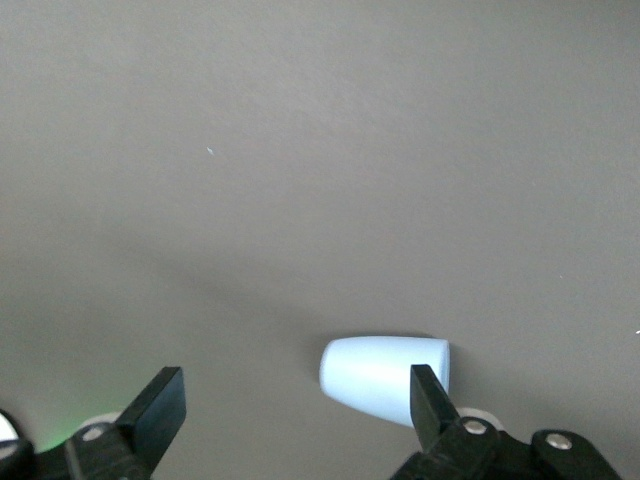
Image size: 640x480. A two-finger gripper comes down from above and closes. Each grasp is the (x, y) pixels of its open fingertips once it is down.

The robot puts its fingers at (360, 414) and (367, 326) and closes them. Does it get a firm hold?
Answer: Yes

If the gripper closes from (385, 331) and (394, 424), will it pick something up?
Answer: Yes

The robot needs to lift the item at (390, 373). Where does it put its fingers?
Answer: [[382, 420], [383, 329]]

